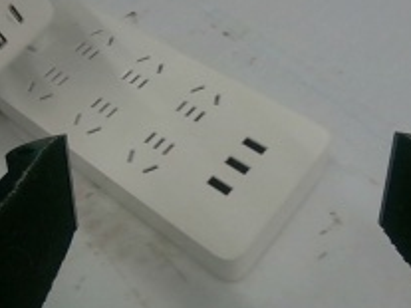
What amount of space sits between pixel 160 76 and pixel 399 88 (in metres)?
0.14

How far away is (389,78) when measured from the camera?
0.880 ft

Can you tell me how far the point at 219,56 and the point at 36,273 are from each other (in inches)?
8.97

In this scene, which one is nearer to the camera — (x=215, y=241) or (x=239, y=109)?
(x=215, y=241)

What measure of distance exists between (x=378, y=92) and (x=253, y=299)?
146mm

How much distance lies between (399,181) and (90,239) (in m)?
0.17

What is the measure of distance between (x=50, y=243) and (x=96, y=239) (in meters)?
0.13

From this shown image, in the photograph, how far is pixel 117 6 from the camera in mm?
332

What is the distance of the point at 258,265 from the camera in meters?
0.21

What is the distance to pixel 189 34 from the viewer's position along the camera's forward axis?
30.7cm

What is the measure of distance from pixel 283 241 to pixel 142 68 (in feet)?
0.41

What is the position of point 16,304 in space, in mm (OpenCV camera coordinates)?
(-36, 29, 79)

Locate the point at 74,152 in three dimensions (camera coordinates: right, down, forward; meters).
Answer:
(-0.069, -0.001, 0.225)

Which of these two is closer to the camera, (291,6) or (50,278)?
(50,278)

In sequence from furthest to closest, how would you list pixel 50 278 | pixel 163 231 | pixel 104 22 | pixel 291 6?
1. pixel 291 6
2. pixel 104 22
3. pixel 163 231
4. pixel 50 278

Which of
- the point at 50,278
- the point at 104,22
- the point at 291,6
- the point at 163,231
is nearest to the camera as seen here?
the point at 50,278

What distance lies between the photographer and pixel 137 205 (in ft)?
0.70

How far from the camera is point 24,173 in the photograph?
8.7 cm

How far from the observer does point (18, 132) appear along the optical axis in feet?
0.89

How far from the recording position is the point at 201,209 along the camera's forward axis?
0.653 ft

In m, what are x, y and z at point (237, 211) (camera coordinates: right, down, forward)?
(0.014, 0.026, 0.196)

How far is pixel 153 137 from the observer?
22.4cm

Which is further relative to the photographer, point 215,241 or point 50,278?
point 215,241
